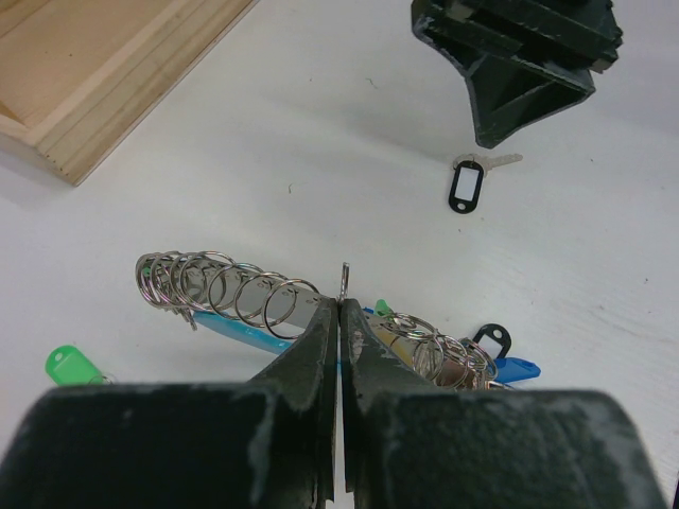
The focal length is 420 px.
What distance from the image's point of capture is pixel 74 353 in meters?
0.278

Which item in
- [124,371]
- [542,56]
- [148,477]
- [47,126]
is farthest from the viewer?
[47,126]

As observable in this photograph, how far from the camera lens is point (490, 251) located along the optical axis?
297 millimetres

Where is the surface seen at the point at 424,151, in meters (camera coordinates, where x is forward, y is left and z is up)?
(0.342, -0.065, 0.085)

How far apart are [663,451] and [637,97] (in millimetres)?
286

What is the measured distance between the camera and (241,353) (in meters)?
0.274

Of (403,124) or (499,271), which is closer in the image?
(499,271)

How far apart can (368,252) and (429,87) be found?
0.581 feet

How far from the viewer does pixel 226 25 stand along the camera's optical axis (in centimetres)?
42.4

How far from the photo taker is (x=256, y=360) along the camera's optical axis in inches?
10.69

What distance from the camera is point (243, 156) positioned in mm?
351

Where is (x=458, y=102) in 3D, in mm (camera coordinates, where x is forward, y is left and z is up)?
(364, -100, 134)

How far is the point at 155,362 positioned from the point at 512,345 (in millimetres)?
236

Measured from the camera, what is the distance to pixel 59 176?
0.341 metres

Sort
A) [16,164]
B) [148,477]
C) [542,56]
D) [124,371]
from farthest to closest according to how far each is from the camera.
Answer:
[16,164] → [124,371] → [542,56] → [148,477]

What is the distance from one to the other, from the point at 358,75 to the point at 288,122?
3.28 inches

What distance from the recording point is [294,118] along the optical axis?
1.206 ft

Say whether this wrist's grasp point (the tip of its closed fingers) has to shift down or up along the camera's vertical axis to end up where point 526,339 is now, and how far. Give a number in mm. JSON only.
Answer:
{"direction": "down", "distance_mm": 37}

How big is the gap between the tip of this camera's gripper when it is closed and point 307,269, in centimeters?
15.3

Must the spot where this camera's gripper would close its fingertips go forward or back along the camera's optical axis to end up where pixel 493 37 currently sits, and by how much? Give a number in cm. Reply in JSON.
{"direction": "forward", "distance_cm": 3.1}

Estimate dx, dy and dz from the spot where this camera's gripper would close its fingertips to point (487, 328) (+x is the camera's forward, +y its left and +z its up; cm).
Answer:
(12.2, -9.5, -3.0)

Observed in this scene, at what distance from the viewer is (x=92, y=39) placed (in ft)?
1.411

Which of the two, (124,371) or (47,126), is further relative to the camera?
(47,126)

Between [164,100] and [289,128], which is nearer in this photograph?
[289,128]

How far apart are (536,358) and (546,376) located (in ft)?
0.040

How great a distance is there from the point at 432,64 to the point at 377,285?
232 millimetres

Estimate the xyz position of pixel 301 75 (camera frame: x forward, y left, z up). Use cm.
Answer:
(39.2, 4.2, 16.9)
